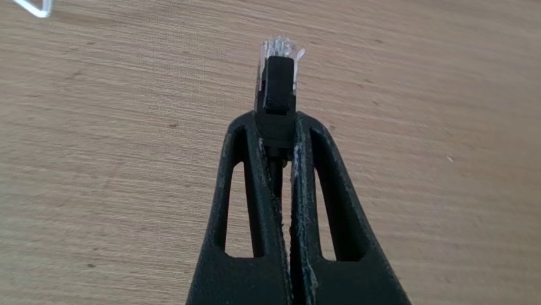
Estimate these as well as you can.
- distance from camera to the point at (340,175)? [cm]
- 10.3 centimetres
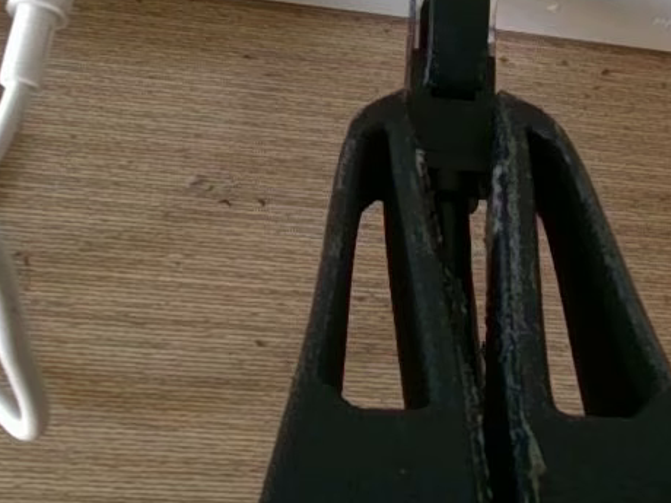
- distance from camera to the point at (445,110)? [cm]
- 11.8 centimetres
